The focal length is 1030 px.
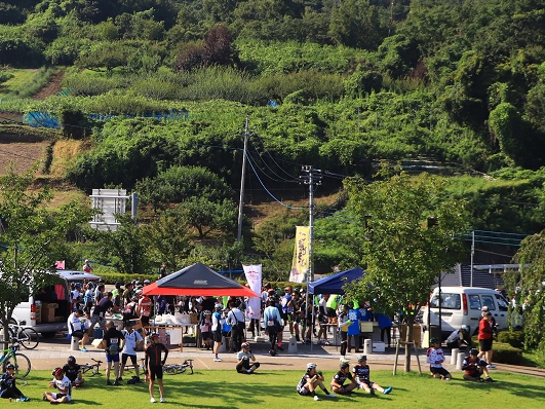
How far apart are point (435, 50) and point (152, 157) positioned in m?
25.1

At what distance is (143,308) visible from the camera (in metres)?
25.6

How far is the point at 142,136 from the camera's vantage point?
183 ft

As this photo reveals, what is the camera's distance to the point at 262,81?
230ft

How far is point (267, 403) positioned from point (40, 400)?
3.89 m

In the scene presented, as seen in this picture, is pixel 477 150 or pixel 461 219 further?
pixel 477 150

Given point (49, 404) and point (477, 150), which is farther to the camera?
point (477, 150)

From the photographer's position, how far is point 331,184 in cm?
5691

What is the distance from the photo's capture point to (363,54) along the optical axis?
7789cm

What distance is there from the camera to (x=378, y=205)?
70.3 ft

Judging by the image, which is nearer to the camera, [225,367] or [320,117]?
[225,367]

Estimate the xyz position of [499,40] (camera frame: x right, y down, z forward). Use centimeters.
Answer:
(1417, -1034, 6609)

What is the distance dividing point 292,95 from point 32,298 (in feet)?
148

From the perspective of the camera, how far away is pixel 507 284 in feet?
77.6

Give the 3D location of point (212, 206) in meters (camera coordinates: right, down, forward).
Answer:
(-2.83, 0.07, 48.79)

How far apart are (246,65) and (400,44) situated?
40.2ft

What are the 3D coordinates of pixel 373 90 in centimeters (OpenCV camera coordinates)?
(655, -747, 6828)

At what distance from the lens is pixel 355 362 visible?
2278 cm

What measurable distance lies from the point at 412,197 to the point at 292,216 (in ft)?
97.2

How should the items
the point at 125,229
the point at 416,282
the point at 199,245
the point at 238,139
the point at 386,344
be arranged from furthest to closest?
the point at 238,139 → the point at 199,245 → the point at 125,229 → the point at 386,344 → the point at 416,282

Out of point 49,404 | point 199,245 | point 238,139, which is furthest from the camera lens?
point 238,139

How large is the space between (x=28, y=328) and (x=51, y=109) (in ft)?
130

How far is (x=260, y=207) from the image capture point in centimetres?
5395
